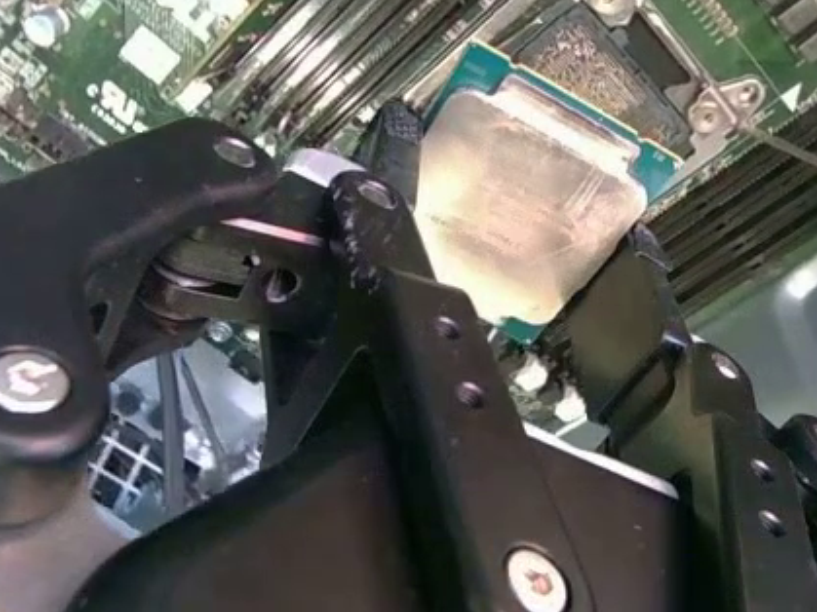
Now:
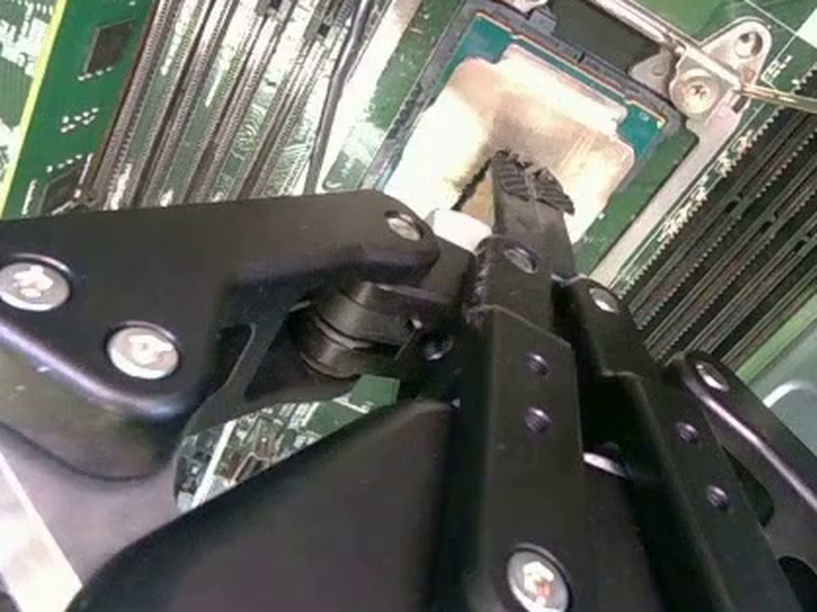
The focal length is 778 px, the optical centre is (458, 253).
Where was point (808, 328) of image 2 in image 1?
[723, 311]
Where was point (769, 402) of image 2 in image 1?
hidden
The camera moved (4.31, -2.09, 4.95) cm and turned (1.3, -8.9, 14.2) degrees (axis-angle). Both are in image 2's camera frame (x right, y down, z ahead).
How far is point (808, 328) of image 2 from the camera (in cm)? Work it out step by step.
Same point in image 1: (723, 311)
Lens distortion: small
Corrected for the turn = (723, 311) rotated by (-1.3, 8.9, -14.2) degrees = (875, 246)
Parallax in y = 246 − 328 = -82 px
Pixels from centre = 246 − 253 = -7 px
Depth = (focal length × move down − pixels from centre × move ahead) / parallax = (778 × (-2.09) − (-7) × 4.95) / (-82) = (-1626.02 − (-34.65)) / (-82) = -1591.37 / (-82) = 19.4 cm
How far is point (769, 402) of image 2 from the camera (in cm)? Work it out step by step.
Same point in image 1: hidden, so can't triangulate
Depth by eye ≈ 19.9 cm
